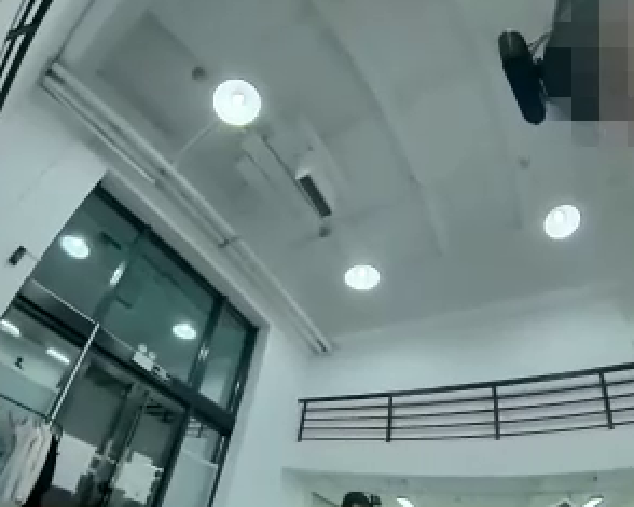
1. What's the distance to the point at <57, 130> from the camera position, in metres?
Roughly 3.188 metres from the viewpoint.
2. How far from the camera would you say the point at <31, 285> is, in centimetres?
It's roughly 245.4 centimetres from the lens.
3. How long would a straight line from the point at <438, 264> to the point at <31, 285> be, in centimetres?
roughly 611.4 centimetres
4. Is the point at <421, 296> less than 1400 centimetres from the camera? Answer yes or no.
yes
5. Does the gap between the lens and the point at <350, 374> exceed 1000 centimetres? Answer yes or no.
no
